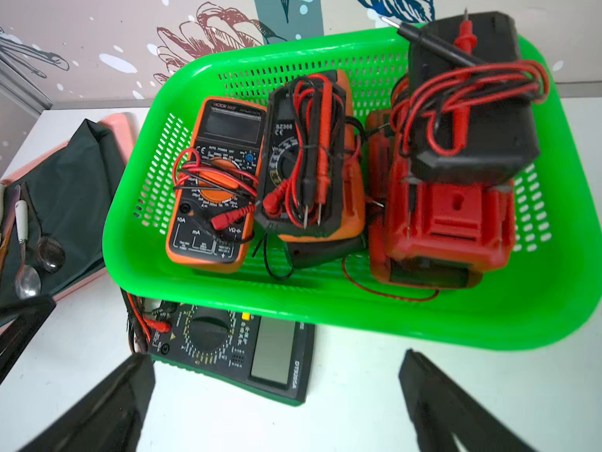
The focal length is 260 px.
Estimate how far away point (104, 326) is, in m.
0.321
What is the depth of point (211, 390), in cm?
26.6
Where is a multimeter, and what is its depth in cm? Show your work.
Position in the image: (230, 345)
Edges: (152, 340), (312, 366)
Span in the image = sqrt((312 - 152)**2 + (366 - 340)**2) = 162 px
Actual span ~ 16.5 cm
Distance = focal length * actual span / span in the image = 260 * 16.5 / 162 = 26.5 cm
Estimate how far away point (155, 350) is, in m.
0.270
